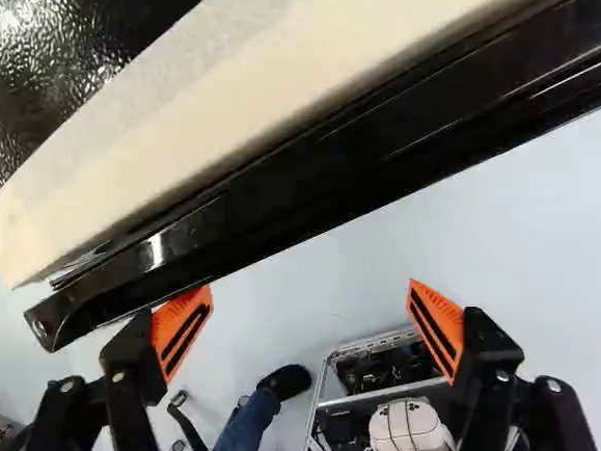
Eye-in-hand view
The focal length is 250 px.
| the surface at 571,267 depth (mm) | 743 |
| range to the surface at 530,326 (mm) | 804 |
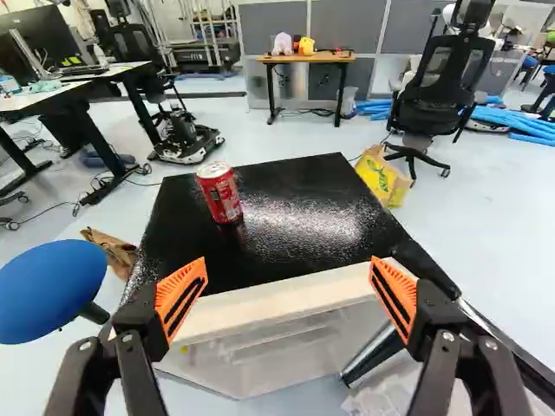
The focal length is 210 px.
| the surface at 225,270 depth (mm) | 323 |
| range to the surface at 153,54 (mm) | 2037 |
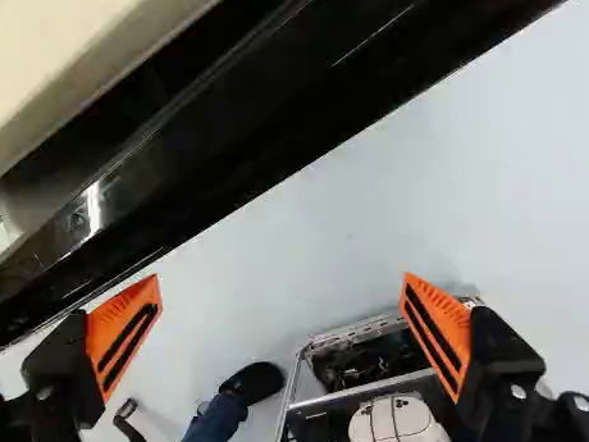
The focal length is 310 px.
| the surface at 204,415 depth (mm) | 931 |
| range to the surface at 581,164 (mm) | 775 |
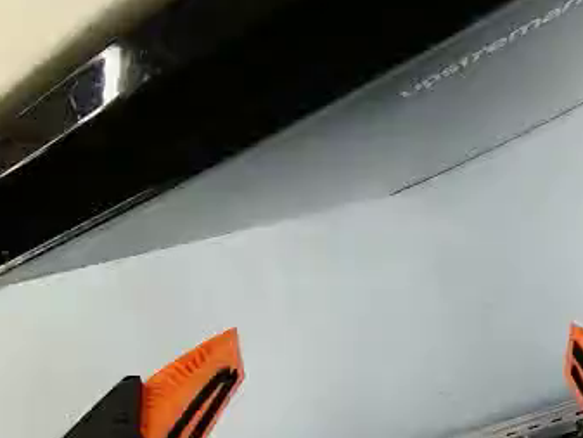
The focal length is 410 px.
| the surface at 182,52 depth (mm) | 139 |
| range to the surface at 535,276 (mm) | 774 |
